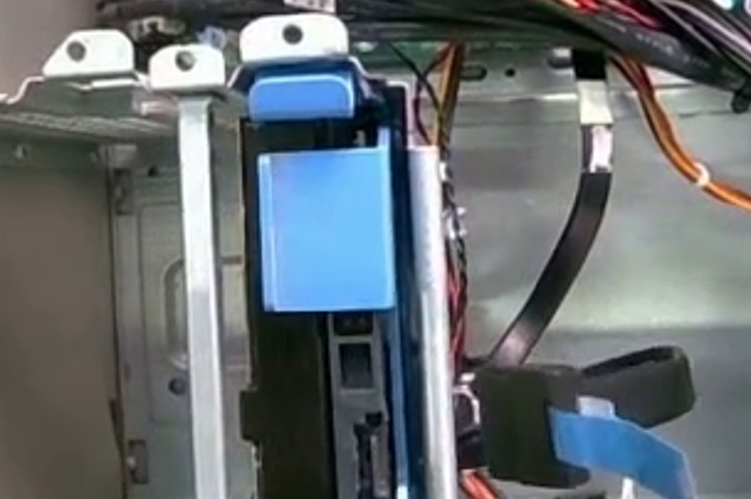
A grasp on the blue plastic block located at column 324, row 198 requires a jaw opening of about 2.1 cm.
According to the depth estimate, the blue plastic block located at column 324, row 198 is 15.9 cm from the camera.
